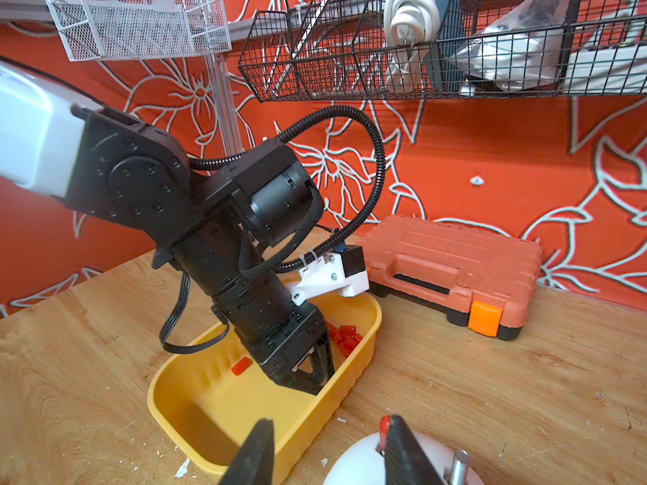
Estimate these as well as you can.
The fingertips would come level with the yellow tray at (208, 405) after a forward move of 0.184 m.
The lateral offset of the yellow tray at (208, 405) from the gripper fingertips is 0.142 m to the left.
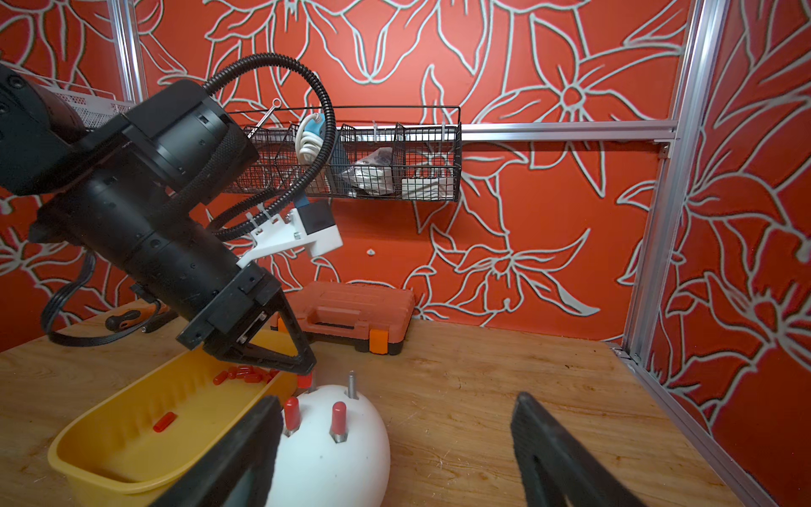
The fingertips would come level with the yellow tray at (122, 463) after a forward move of 0.120 m.
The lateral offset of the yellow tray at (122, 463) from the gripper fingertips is 0.311 m to the left.
